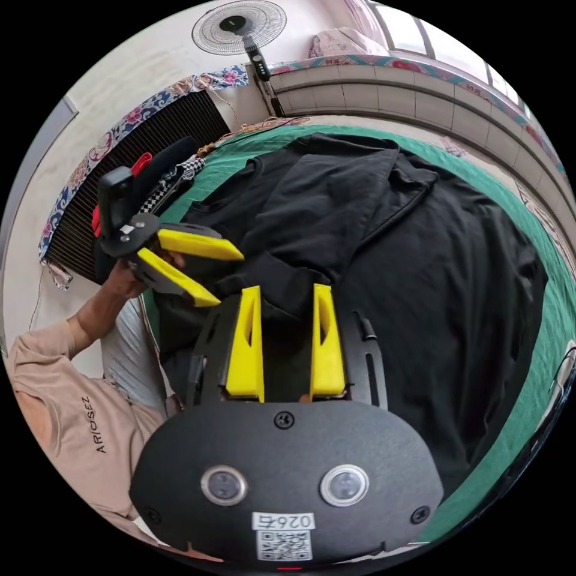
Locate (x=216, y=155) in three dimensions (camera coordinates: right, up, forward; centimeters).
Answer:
(-46.9, 90.8, 85.1)

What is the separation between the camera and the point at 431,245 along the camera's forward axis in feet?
0.799

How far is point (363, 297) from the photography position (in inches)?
9.99

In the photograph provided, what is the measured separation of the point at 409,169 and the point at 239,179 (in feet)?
1.838

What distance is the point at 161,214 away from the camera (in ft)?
2.327

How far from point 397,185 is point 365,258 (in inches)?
9.93

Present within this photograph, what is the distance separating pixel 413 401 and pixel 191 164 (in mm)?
1253

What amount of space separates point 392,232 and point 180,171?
0.994 meters

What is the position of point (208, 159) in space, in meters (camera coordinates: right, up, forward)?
(-0.537, 0.910, 0.874)

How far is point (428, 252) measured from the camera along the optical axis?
0.794 feet

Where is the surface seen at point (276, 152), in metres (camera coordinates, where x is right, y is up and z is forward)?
(-0.042, 0.597, 0.577)

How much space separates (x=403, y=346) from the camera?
0.665 ft

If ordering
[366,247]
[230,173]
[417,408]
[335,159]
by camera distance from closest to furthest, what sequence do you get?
[417,408], [366,247], [335,159], [230,173]

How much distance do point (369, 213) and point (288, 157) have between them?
0.450m

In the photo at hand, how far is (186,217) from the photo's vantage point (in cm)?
53.5

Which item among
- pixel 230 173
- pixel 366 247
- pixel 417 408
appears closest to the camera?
pixel 417 408

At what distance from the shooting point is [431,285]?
22.1 cm

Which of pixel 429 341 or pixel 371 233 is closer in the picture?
pixel 429 341

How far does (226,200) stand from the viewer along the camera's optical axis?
0.492 m

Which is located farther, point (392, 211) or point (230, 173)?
point (230, 173)

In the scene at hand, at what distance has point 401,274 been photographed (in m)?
0.248

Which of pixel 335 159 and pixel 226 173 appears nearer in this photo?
pixel 335 159

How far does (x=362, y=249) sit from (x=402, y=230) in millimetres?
99
